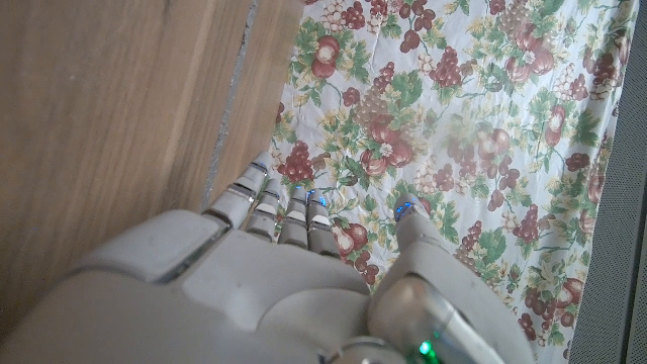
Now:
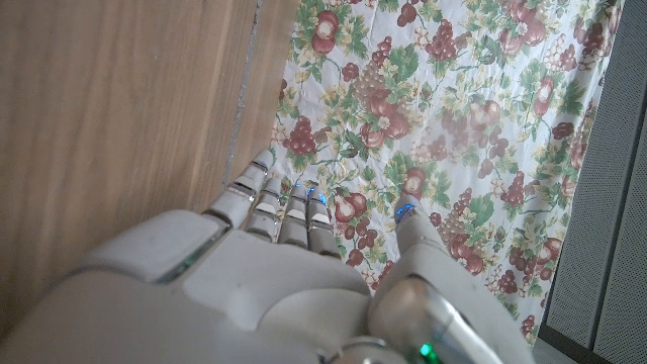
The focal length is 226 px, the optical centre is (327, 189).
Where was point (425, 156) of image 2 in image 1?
[430, 185]
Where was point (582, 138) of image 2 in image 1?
[599, 169]
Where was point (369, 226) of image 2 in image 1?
[370, 261]
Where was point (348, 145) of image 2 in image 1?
[347, 172]
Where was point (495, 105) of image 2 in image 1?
[504, 134]
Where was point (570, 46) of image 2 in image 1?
[580, 75]
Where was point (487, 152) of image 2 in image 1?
[497, 182]
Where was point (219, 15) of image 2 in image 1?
[191, 30]
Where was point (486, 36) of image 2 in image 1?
[492, 64]
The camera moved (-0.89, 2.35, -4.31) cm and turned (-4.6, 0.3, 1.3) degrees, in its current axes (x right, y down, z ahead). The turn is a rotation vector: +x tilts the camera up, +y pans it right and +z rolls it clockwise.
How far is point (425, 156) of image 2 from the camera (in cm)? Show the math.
Same point in image 1: (430, 185)
Lens distortion: small
Corrected for the turn = (430, 185) rotated by (4.6, -0.3, -1.3) degrees = (429, 164)
Shift in y = 164 - 156 = 8 px, too small to triangulate
Depth ≈ 59.3 cm
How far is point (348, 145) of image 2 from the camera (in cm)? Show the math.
Same point in image 1: (347, 172)
Lens distortion: small
Corrected for the turn = (347, 172) rotated by (4.6, -0.3, -1.3) degrees = (345, 153)
Shift in y = 153 - 145 = 8 px, too small to triangulate
Depth ≈ 57.4 cm
